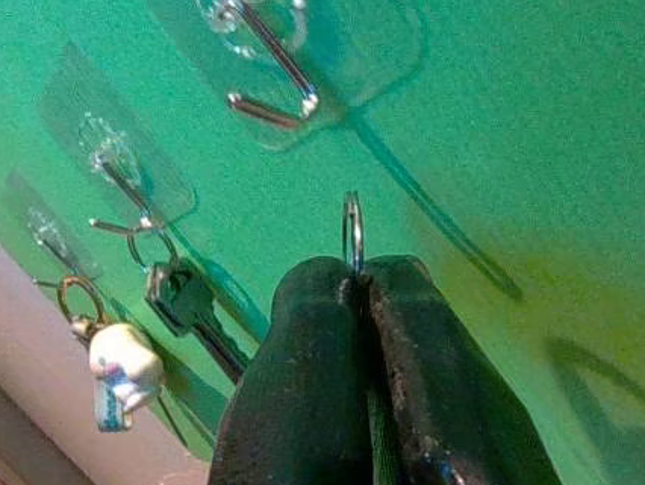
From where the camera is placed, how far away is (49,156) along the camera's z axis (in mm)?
211

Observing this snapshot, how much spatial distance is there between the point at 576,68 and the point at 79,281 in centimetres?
23.9

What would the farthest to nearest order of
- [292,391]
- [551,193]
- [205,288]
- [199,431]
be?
[199,431]
[205,288]
[551,193]
[292,391]

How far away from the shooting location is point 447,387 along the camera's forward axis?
0.219ft

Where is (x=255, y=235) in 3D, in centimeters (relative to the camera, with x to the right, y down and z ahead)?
(-1.7, -0.2, 15.5)

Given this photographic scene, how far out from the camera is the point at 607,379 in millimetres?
112

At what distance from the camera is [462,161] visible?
10.1 cm

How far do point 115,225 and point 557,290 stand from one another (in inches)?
5.96

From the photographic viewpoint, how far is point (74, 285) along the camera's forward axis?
27.9 centimetres

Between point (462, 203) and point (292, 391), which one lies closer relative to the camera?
point (292, 391)

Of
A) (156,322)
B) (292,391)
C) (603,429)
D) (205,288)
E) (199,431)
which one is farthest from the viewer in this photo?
(199,431)

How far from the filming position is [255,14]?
0.11 m

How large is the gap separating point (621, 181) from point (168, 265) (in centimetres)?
13.6

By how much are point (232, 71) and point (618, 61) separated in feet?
0.24

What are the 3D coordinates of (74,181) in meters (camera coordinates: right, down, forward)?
(-0.086, -0.021, 0.209)

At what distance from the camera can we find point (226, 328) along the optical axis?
20.5 centimetres

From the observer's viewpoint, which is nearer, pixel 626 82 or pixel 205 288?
pixel 626 82

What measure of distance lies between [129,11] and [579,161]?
97 mm

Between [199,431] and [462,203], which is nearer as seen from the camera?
[462,203]

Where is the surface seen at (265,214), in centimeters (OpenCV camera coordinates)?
(-1.4, -0.7, 14.6)

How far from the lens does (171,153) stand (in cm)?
15.6

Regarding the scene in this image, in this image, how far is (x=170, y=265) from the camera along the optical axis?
0.19 metres
